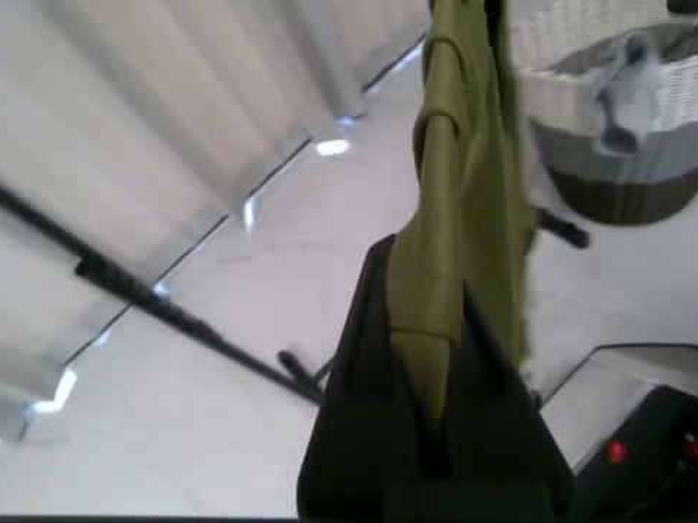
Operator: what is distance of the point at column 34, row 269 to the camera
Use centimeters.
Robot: 131.3 cm
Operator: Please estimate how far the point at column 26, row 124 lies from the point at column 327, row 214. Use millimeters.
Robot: 790 mm
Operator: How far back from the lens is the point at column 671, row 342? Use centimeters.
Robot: 96.2 cm
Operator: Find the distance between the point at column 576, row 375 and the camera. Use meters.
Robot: 0.770 m
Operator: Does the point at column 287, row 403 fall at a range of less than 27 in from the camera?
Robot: no
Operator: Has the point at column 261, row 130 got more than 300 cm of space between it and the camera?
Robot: no
